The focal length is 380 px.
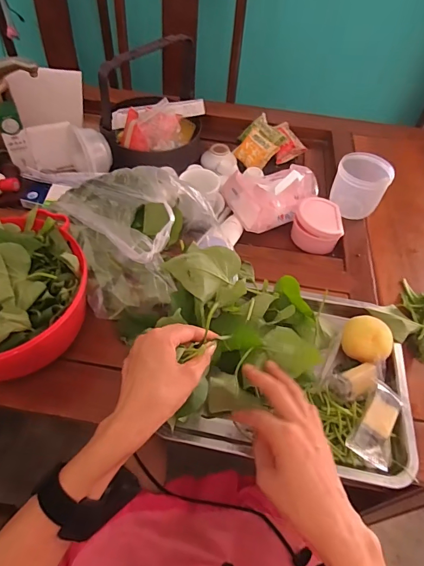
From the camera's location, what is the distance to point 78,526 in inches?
13.54

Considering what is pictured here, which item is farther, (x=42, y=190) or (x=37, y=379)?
(x=42, y=190)

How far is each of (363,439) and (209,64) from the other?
130.2 centimetres

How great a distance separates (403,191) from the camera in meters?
0.77

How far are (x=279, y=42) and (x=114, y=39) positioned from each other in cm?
59.0

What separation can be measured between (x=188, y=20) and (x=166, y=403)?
131.0cm

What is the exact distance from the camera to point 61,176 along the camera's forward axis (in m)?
0.71

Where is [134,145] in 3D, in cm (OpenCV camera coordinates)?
(-15.6, -27.7, 76.0)

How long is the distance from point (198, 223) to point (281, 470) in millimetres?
387

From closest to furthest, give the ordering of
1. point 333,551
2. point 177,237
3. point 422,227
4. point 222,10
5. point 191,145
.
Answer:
point 333,551, point 177,237, point 422,227, point 191,145, point 222,10

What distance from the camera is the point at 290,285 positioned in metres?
0.55

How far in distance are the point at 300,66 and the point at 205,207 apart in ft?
3.86

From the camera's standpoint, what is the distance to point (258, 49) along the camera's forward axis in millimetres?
1370

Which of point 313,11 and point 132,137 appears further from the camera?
point 313,11

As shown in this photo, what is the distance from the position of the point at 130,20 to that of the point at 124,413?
1.49m

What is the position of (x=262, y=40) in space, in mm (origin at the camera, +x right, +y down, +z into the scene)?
(182, -873, 1351)

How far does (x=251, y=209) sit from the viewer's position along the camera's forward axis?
2.169ft

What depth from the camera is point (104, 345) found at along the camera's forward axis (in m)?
0.52

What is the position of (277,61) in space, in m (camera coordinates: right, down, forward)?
(0.246, -0.831, 1.412)

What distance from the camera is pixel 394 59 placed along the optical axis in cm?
138.0

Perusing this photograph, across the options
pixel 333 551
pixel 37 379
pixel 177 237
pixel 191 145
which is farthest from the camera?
pixel 191 145

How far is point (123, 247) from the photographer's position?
1.576 feet
